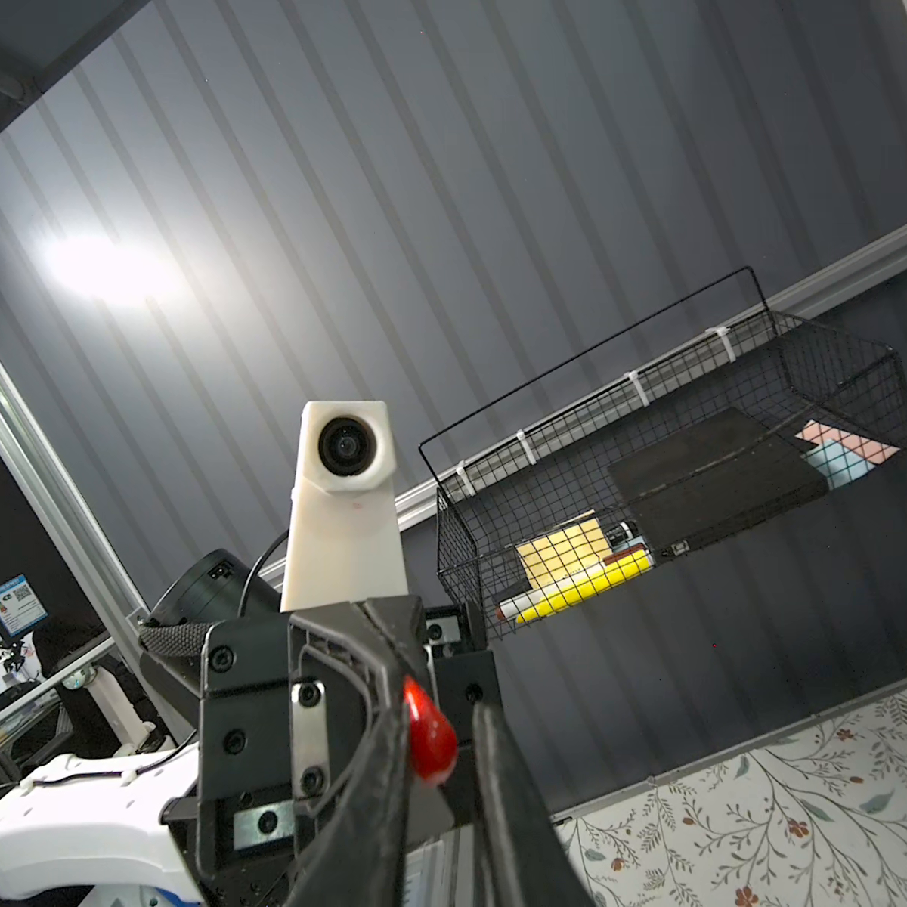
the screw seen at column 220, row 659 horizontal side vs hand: Left.
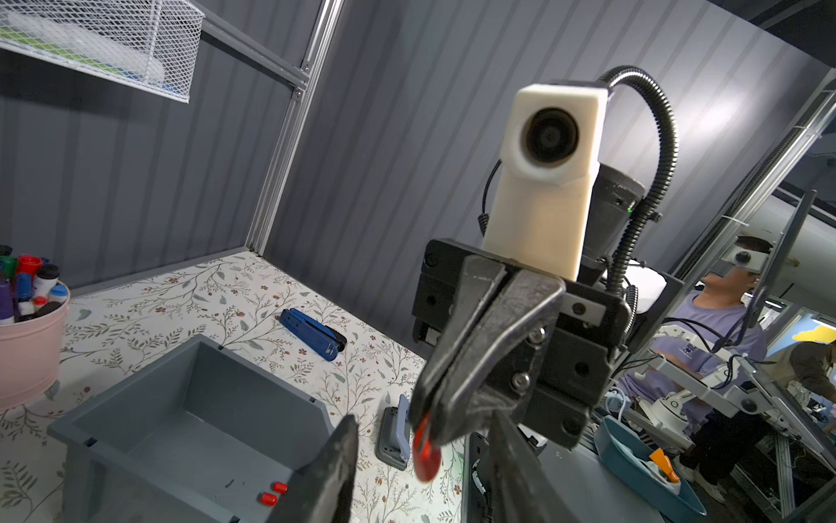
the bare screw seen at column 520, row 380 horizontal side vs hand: Right.
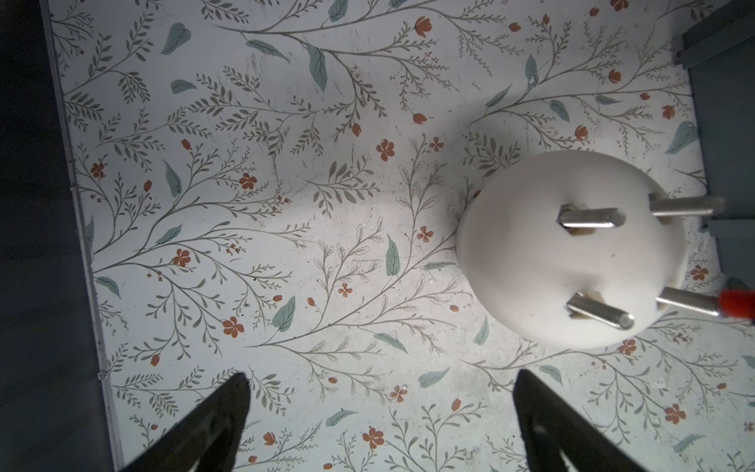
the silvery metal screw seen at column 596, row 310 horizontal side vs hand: Right.
